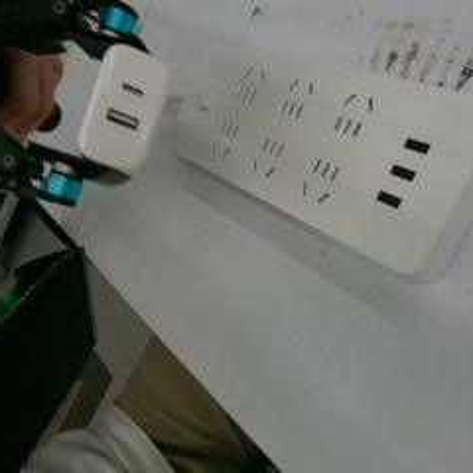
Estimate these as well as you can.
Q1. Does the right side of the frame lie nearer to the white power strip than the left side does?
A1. yes

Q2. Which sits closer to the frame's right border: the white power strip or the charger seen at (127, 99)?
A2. the white power strip

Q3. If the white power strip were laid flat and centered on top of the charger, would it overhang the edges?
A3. yes

